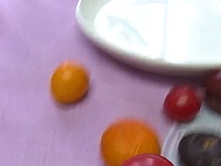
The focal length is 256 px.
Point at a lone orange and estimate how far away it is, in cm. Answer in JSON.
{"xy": [70, 83], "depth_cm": 21.6}
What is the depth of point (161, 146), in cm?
21.1
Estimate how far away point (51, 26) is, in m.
0.305
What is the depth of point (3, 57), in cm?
26.6
